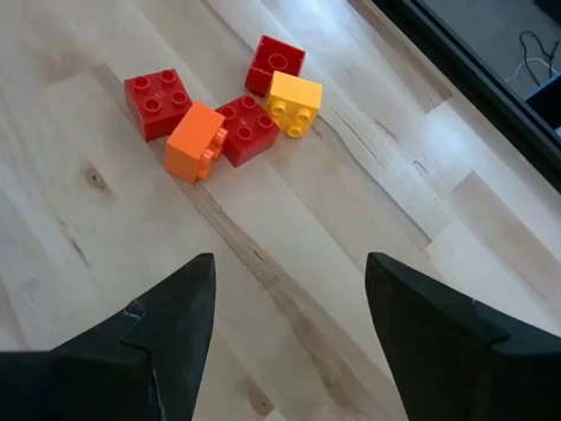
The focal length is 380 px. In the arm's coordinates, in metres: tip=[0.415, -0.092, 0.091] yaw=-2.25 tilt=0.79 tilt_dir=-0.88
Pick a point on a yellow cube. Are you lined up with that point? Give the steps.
Yellow cube: pixel (295, 94)
Going straight down, the gripper lands at: (244, 319)
Offset right in the image ≈ 0.022 m
Offset up in the image ≈ 0.127 m
Image right, in the arm's axes = (cos(yaw), sin(yaw)) = (cos(-2.25), sin(-2.25)) = (-0.628, -0.778)
Image up, in the arm's axes = (-sin(yaw), cos(yaw)) = (0.778, -0.628)
Move = offset right × image right + offset up × image up = 0.022 × (-0.628, -0.778) + 0.127 × (0.778, -0.628) = (0.085, -0.097) m
New position = tip + move = (0.415, -0.092) + (0.085, -0.097) = (0.500, -0.189) m
Length of the move = √(0.085² + (-0.097)²) = 0.129 m
Lined up (within 0.02 m)? 0.129 ≥ 0.02, so no
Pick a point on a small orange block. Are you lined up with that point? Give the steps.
Small orange block: pixel (199, 135)
Going straight down, the gripper lands at: (244, 319)
Offset right in the image ≈ -0.032 m
Offset up in the image ≈ 0.089 m
Image right, in the arm's axes = (cos(yaw), sin(yaw)) = (cos(-2.25), sin(-2.25)) = (-0.628, -0.778)
Image up, in the arm's axes = (-sin(yaw), cos(yaw)) = (0.778, -0.628)
Move = offset right × image right + offset up × image up = -0.032 × (-0.628, -0.778) + 0.089 × (0.778, -0.628) = (0.089, -0.031) m
New position = tip + move = (0.415, -0.092) + (0.089, -0.031) = (0.504, -0.123) m
Length of the move = √(0.089² + (-0.031)²) = 0.094 m
Lined up (within 0.02 m)? 0.094 ≥ 0.02, so no
